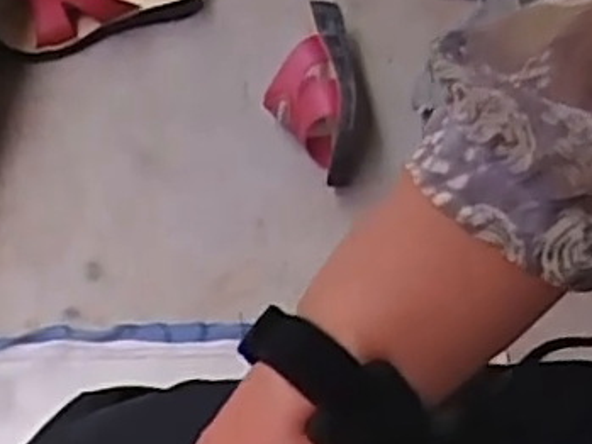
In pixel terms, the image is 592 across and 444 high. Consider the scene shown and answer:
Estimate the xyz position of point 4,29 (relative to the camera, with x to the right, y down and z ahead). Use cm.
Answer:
(-32.6, -21.5, 113.1)

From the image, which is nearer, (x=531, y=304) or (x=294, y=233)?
(x=531, y=304)

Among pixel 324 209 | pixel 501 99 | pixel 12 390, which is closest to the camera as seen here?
pixel 501 99

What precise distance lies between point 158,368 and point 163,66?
37.7 cm

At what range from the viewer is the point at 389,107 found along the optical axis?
1093 mm

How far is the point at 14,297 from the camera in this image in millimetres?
985

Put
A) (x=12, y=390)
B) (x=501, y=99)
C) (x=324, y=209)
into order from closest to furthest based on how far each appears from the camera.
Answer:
1. (x=501, y=99)
2. (x=12, y=390)
3. (x=324, y=209)

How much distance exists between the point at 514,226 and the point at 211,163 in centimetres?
78.4

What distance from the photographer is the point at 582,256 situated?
0.33m

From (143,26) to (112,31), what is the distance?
0.120 ft

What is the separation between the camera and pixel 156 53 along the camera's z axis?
1.16 meters

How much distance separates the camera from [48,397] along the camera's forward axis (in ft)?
3.04

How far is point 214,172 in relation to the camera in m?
1.08

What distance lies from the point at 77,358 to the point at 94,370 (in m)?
0.02

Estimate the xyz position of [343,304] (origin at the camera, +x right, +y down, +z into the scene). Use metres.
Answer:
(0.015, 0.026, 0.323)

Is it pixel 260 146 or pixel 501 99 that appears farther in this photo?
pixel 260 146

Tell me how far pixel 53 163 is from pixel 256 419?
789 mm

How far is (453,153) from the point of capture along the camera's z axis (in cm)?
32.9

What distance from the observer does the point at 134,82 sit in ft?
3.73

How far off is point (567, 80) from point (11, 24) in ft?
3.05

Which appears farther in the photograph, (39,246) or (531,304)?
(39,246)

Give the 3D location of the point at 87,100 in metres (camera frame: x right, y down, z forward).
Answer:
(-0.230, -0.134, 1.116)

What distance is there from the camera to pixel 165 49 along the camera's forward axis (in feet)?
3.82
